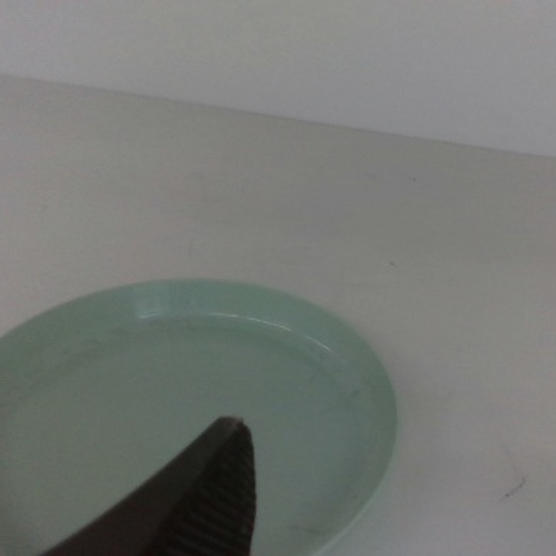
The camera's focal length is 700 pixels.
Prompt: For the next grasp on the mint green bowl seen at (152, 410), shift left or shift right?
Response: Left

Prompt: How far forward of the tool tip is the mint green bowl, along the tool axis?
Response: 17.7 centimetres

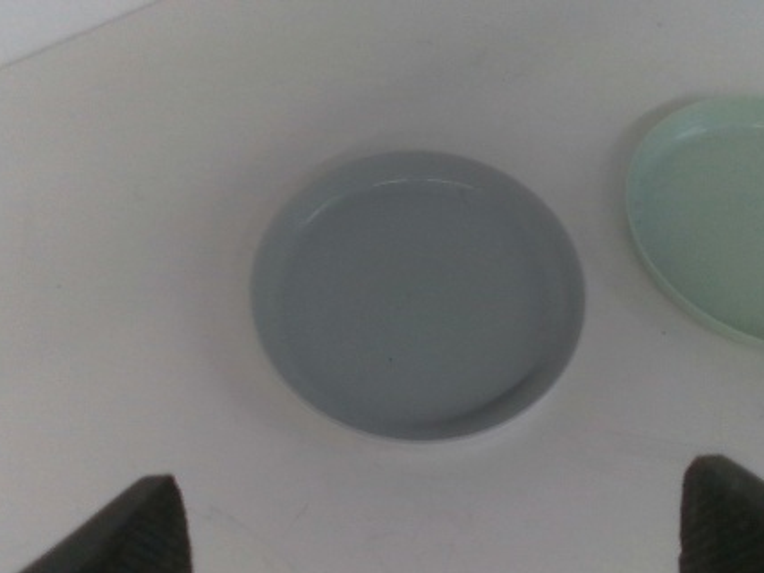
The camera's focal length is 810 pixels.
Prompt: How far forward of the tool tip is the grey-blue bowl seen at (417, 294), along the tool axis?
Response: 36.4 centimetres

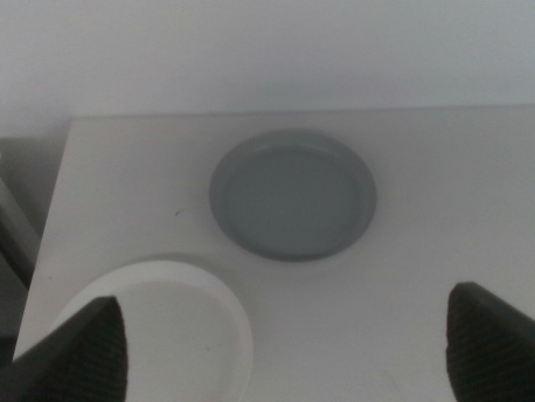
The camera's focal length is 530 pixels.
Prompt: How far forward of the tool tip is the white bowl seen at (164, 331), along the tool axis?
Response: 32.3 centimetres

